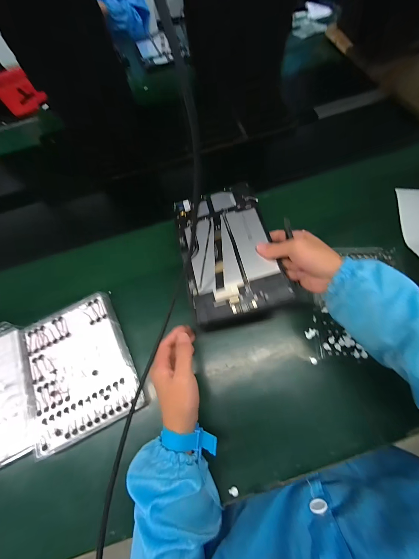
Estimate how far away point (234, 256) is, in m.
0.39
